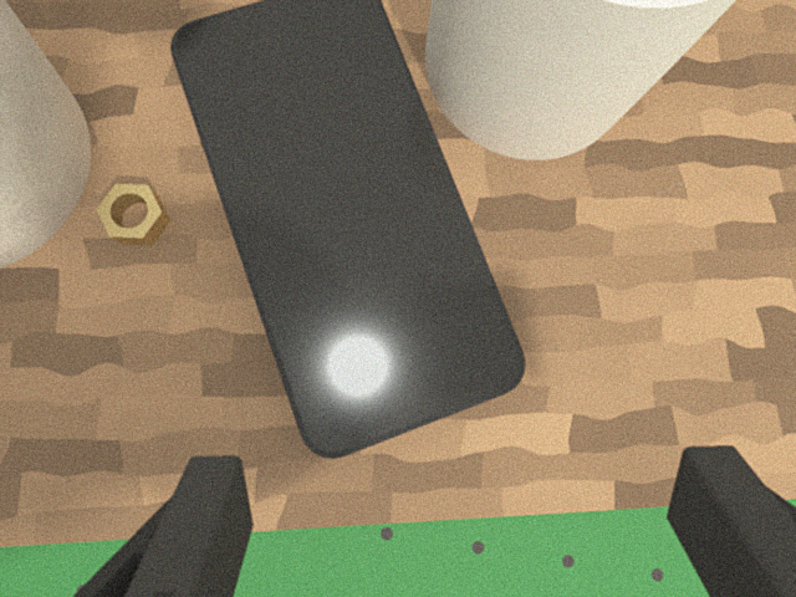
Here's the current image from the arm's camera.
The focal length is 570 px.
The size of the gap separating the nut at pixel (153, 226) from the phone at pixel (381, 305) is 17 millimeters.
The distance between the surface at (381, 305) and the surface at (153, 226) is 70 millimeters.
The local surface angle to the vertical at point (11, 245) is 6 degrees.
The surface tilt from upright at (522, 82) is 1 degree.
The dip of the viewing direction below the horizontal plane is 79 degrees.
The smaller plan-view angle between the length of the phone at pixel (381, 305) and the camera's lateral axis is 70 degrees.
